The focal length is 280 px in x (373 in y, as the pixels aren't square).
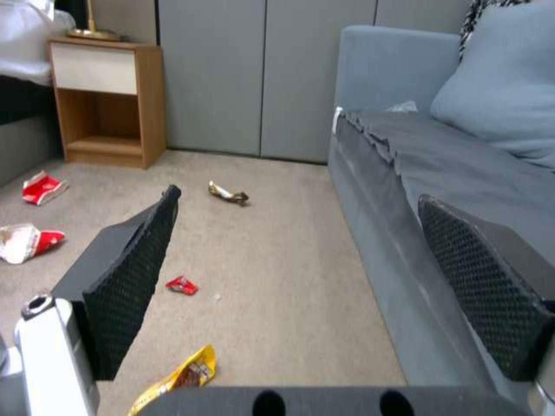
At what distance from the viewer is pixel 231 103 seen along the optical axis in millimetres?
1540

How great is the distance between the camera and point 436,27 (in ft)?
4.725

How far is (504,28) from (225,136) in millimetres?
1259

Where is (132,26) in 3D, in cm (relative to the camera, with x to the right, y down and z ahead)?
(-74.2, -69.3, 141.0)

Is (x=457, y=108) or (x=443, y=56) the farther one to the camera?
(x=443, y=56)

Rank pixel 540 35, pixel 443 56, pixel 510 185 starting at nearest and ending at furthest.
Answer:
pixel 510 185
pixel 540 35
pixel 443 56

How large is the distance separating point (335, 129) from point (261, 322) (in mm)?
743

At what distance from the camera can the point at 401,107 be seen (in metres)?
1.301

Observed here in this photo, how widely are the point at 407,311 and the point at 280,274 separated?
0.366 meters

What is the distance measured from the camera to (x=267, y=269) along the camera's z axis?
32.46 inches

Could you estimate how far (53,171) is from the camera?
4.063 ft

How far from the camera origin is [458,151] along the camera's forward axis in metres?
0.709

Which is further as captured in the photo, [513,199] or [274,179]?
[274,179]

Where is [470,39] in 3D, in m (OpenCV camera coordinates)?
(0.805, -0.535, 1.168)

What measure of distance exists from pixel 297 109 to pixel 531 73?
978mm

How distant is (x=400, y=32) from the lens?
1.255m

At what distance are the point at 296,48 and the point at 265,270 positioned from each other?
99.8 cm

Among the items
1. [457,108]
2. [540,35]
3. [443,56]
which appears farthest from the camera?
[443,56]

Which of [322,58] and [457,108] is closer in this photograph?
[457,108]

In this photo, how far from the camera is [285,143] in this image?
160.4cm

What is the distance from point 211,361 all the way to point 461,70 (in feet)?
3.934

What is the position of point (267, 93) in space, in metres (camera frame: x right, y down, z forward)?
(-0.061, -0.467, 1.525)

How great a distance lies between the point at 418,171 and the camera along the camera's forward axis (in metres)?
0.554
